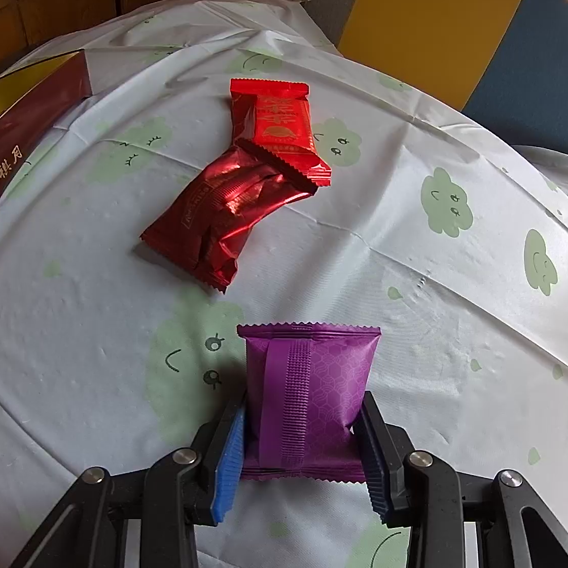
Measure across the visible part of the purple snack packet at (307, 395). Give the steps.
True size ≈ 5.3 cm
Endpoints: (305, 476), (309, 323)
Size in the image = √((309 − 305)² + (476 − 323)²) = 153 px
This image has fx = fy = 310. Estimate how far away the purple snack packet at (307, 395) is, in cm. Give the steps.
Distance from the camera = focal length × true size / size in the image = 310 × 5.3 / 153 = 10.7 cm
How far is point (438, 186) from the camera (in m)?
0.196
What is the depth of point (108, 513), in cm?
5.7
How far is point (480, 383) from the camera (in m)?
0.144
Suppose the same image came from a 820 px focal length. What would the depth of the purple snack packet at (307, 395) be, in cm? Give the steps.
Distance from the camera = focal length × true size / size in the image = 820 × 5.3 / 153 = 28.4 cm
